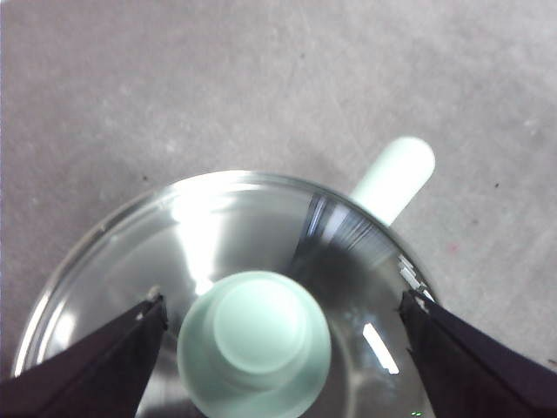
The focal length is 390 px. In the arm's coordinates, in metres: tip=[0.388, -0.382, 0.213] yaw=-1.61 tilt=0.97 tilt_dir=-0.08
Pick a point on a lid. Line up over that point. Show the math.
Lid: pixel (235, 261)
Spot straight below the gripper: (288, 304)
Offset right in the picture ≈ -0.023 m
Offset up in the picture ≈ 0.047 m
Picture right, in the arm's axes = (cos(yaw), sin(yaw)) = (cos(-1.61), sin(-1.61)) = (-0.039, -0.999)
Picture up, in the arm's axes = (-sin(yaw), cos(yaw)) = (0.999, -0.039)
Move = offset right * picture right + offset up * picture up = -0.023 * (-0.039, -0.999) + 0.047 * (0.999, -0.039) = (0.048, 0.021) m
New position = tip + move = (0.388, -0.382) + (0.048, 0.021) = (0.436, -0.361) m
Distance to move = sqrt(0.048^2 + 0.021^2) = 0.052 m
Lined up before the move (within 0.02 m)? 0.052 >= 0.02, so no
